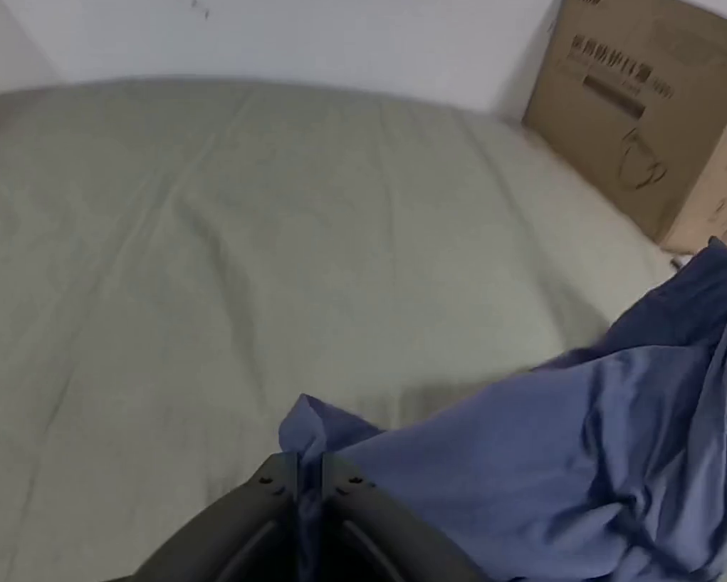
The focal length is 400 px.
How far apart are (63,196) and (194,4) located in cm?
61.5

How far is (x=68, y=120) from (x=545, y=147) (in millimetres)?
1100

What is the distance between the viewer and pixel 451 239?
49.7 centimetres

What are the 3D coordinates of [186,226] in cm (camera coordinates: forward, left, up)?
(40.2, 18.9, 7.0)

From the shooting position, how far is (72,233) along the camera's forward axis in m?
0.353

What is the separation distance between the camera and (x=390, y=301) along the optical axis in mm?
391

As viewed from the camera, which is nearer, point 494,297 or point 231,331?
point 231,331

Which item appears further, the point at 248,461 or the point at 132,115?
the point at 132,115

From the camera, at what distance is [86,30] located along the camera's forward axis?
654 mm

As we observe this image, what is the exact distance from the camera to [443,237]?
49.6cm

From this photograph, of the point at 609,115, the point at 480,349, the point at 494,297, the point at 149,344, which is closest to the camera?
the point at 149,344

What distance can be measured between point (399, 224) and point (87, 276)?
354 mm

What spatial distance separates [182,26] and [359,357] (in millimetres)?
868

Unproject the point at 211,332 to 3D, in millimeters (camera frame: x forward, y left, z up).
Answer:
(313, 123, -34)

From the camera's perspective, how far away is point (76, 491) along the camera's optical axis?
0.638ft

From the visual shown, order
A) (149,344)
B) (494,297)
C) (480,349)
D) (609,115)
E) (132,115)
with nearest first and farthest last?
(149,344)
(480,349)
(494,297)
(132,115)
(609,115)

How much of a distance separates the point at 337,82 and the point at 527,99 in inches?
23.18

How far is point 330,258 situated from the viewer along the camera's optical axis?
0.416 meters

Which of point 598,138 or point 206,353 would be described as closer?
point 206,353

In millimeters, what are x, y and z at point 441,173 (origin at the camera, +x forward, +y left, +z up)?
(642, -131, 191)

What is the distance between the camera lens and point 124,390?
256 millimetres

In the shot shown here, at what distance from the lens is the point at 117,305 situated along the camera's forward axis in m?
0.307

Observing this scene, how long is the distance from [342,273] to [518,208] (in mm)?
366
